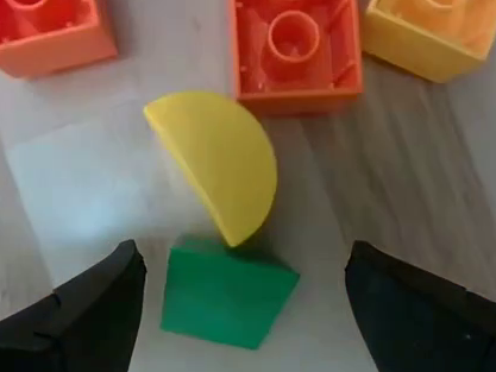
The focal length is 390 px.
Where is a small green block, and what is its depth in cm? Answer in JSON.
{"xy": [223, 298], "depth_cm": 9.4}
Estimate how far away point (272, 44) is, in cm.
9.9
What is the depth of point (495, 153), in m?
0.117
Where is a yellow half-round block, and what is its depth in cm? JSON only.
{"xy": [214, 163], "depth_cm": 8.6}
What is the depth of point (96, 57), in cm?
10.8
